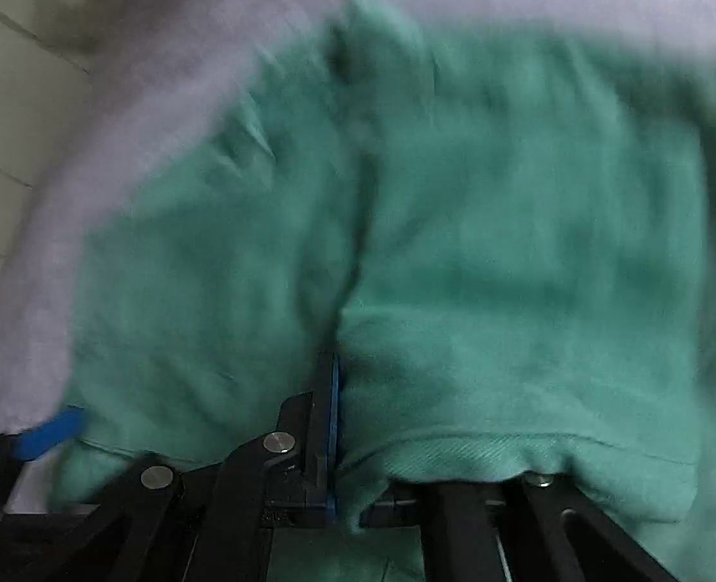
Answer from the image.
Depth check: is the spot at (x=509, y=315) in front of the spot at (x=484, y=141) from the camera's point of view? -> yes
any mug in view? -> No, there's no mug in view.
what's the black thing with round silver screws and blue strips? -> It's the gripper.
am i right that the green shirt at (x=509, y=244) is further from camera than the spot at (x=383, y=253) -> no
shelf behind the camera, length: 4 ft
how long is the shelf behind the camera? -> The shelf behind the camera is 4 ft long.
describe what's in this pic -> A black gripper with blue parts is at a green piece of fabric, which lies on a pale purplish-grey fuzzy surface.
